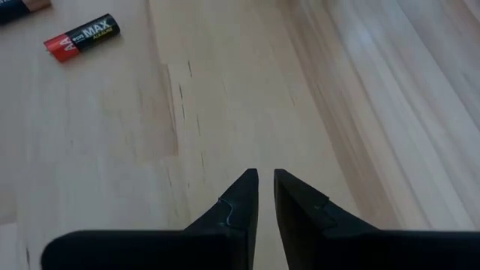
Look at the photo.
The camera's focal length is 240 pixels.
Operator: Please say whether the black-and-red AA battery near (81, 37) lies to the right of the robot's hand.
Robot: No
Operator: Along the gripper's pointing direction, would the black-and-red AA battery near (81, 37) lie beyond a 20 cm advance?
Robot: No
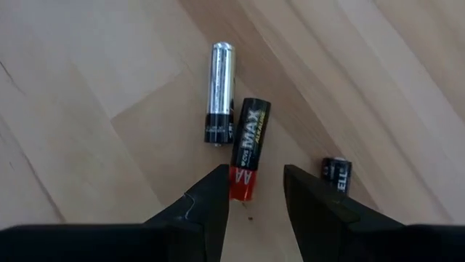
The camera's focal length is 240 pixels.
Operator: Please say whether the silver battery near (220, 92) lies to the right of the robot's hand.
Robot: No
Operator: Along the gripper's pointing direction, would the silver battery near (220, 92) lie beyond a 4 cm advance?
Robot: No
